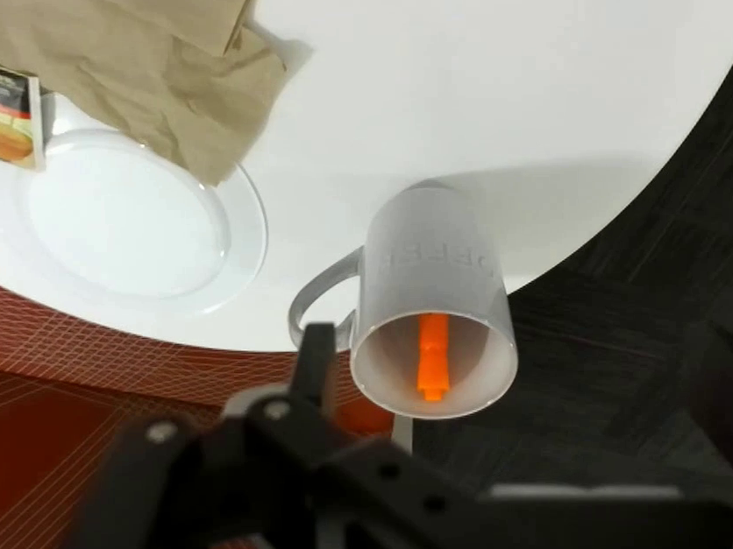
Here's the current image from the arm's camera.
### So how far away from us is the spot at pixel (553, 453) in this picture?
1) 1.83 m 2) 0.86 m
1

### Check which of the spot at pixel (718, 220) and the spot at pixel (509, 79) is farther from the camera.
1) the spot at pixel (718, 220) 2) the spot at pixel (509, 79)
1

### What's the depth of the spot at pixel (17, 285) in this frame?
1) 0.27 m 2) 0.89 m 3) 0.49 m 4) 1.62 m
3

